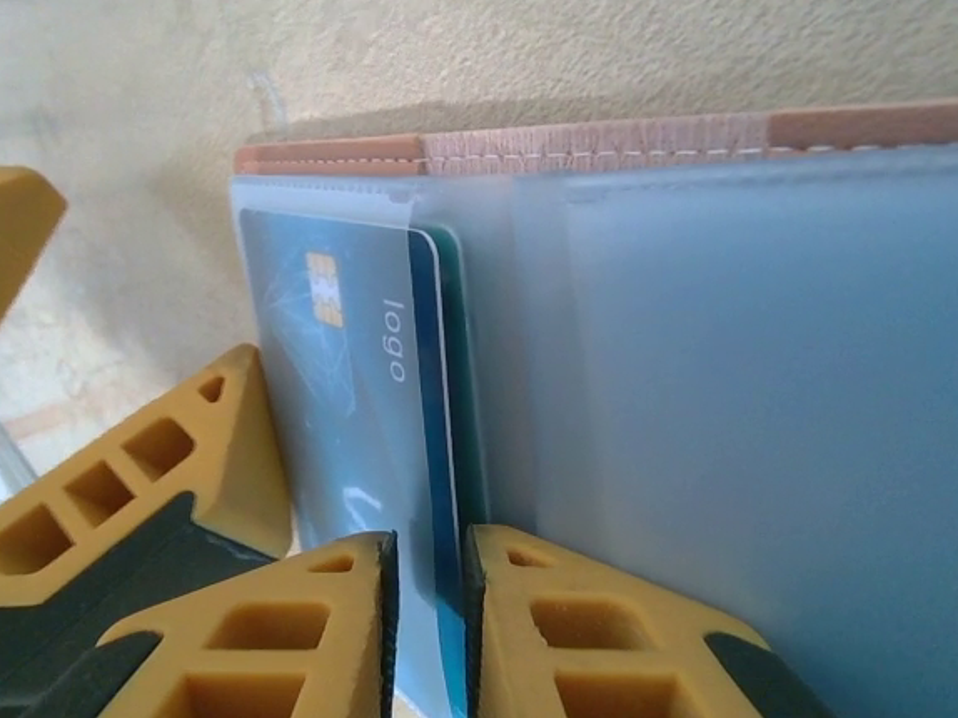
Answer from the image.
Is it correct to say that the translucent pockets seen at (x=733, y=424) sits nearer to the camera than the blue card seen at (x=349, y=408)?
yes

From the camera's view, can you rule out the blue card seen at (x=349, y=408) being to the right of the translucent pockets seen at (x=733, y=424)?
yes

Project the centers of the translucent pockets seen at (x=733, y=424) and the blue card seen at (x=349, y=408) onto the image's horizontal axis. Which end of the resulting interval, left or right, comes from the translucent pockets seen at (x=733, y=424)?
right

